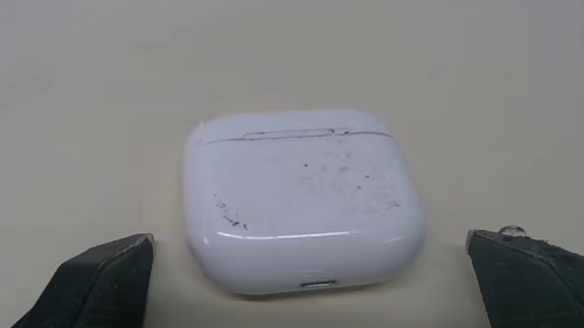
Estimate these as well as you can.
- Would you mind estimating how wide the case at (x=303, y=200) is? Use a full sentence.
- A grasp on the case at (x=303, y=200) requires a jaw opening of about 4.7 cm.
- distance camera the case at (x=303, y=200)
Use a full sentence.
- The distance between the lens and the case at (x=303, y=200) is 9.1 cm.
